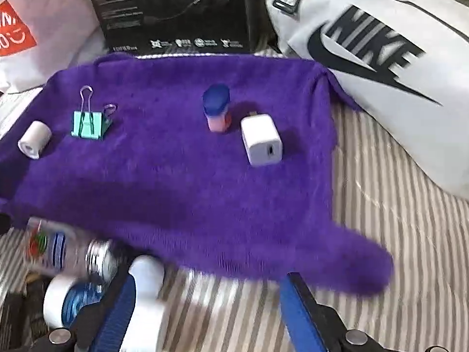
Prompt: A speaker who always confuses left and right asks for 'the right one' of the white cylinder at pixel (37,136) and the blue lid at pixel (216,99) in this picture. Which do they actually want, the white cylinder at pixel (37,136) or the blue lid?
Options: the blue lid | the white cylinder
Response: the white cylinder

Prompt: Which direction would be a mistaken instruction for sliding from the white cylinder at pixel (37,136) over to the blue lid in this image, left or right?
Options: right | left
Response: left

